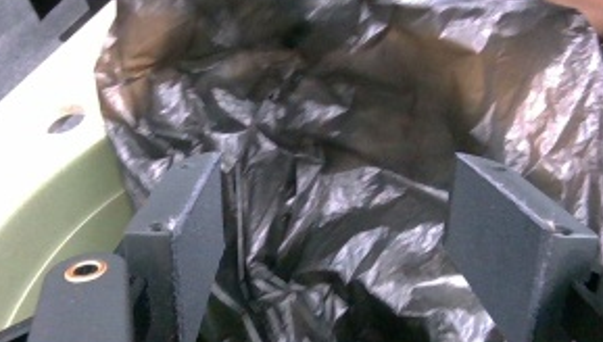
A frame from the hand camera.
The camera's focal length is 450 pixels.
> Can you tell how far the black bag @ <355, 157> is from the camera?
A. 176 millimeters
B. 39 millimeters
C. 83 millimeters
A
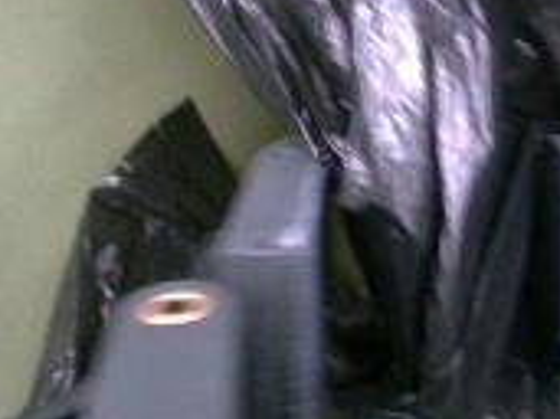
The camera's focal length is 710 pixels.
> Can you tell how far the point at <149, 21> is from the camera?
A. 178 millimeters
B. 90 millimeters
A
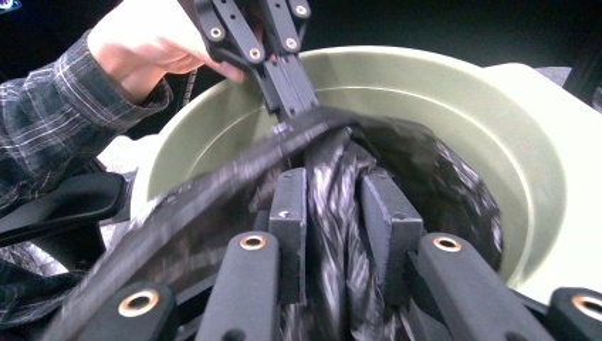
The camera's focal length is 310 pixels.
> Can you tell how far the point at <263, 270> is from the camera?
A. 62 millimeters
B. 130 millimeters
A
